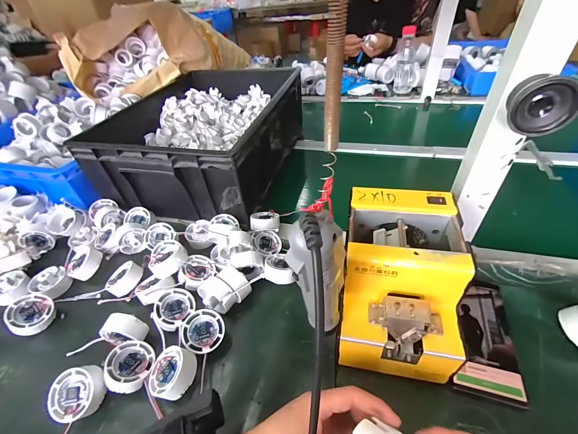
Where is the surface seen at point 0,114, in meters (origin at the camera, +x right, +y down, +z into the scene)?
(-0.771, -0.274, 0.758)

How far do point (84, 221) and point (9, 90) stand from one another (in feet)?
1.908

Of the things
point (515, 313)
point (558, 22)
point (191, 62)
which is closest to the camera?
point (558, 22)

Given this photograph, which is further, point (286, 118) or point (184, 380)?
point (286, 118)

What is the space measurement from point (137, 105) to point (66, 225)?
0.320 m

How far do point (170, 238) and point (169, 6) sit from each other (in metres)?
0.680

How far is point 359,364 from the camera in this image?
1.097 ft

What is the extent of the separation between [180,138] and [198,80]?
236mm

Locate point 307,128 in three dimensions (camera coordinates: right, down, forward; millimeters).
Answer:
(79, -371, 1192)

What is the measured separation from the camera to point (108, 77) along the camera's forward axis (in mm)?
879

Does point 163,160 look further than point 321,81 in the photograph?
No

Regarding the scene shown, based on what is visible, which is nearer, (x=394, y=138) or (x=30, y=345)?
(x=30, y=345)

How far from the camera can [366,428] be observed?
240 mm

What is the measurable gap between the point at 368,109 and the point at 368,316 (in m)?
0.871

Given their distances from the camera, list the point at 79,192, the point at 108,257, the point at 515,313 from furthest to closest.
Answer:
the point at 79,192, the point at 108,257, the point at 515,313

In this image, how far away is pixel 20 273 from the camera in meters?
0.500

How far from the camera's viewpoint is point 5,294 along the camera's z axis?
463mm

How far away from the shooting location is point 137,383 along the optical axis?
13.37 inches

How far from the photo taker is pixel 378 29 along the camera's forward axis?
1.338 meters

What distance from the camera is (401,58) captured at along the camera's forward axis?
3.147 ft

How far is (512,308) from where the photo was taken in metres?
0.389

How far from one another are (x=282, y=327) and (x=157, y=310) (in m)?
0.175

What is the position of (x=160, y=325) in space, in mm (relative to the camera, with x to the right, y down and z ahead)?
(-175, 147, 386)
